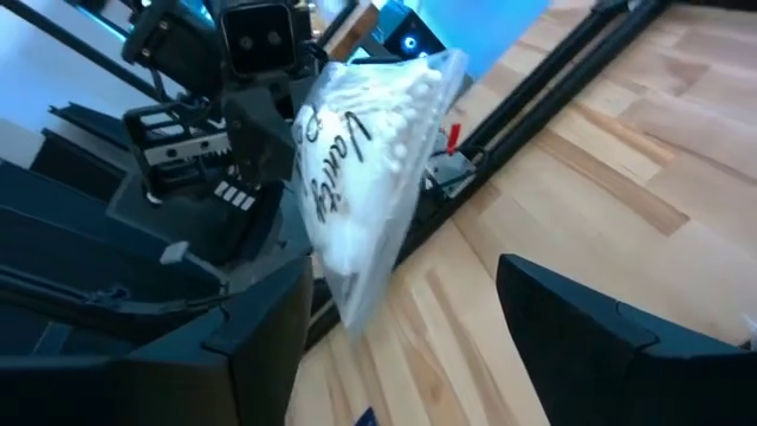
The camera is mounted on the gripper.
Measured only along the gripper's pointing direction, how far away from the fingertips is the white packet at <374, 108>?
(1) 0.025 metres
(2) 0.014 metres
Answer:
(1) 0.025 metres
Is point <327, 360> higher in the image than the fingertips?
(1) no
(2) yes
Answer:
(1) no
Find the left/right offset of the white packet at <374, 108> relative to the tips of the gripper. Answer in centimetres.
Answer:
1.1 centimetres to the left
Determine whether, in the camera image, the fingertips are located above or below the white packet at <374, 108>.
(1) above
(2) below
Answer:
(2) below
